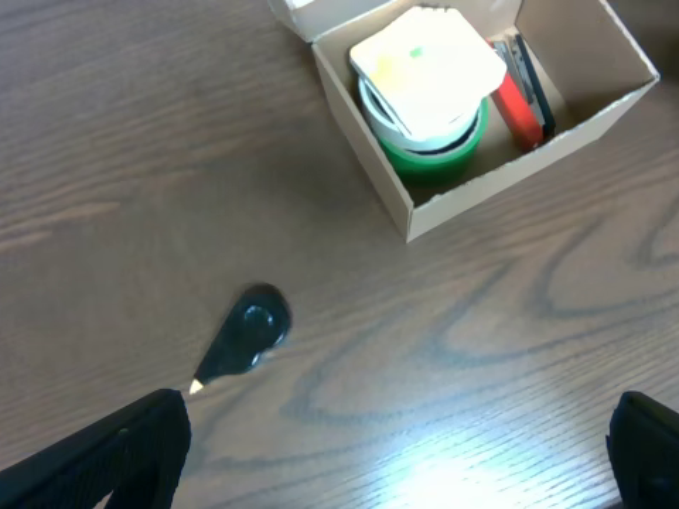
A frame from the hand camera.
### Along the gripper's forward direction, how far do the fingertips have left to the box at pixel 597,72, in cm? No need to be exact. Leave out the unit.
30

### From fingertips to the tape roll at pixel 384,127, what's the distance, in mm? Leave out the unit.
249

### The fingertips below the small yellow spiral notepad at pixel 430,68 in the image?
yes

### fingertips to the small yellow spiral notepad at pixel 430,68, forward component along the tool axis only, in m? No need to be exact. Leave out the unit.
0.26

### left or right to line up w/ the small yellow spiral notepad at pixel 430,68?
right

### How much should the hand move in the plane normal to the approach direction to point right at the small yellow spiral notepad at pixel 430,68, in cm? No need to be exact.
2 to the right, 5 up

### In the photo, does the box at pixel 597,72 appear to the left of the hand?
no

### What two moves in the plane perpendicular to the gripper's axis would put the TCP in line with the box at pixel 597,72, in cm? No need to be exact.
15 to the right, 4 up

